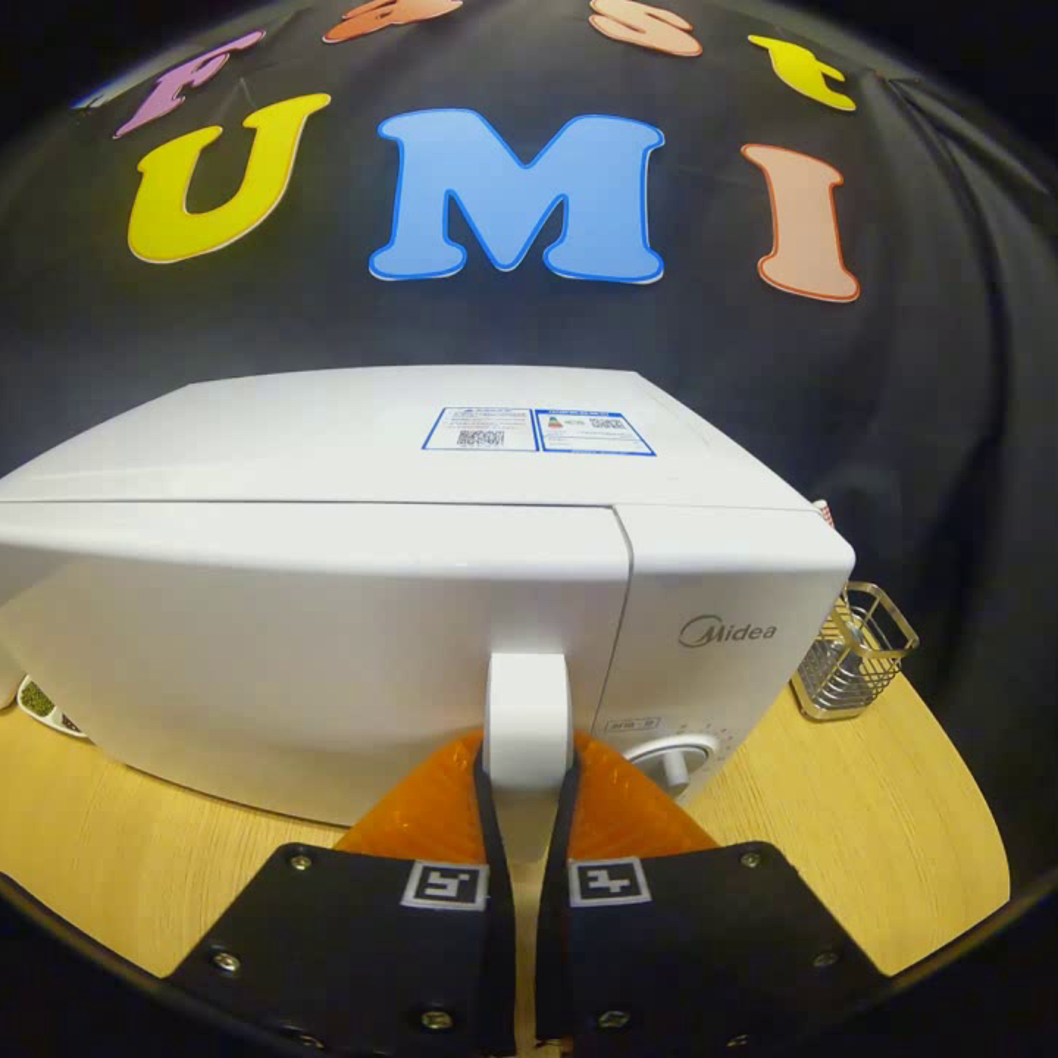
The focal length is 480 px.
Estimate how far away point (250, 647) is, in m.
0.120
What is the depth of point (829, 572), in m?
0.110
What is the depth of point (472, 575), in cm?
10.6
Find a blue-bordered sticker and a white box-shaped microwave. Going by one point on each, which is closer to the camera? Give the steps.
Blue-bordered sticker: pixel (576, 431), depth ≈ 18.0 cm
White box-shaped microwave: pixel (256, 567), depth ≈ 10.4 cm
Depths: 10.4 < 18.0
Closer: white box-shaped microwave
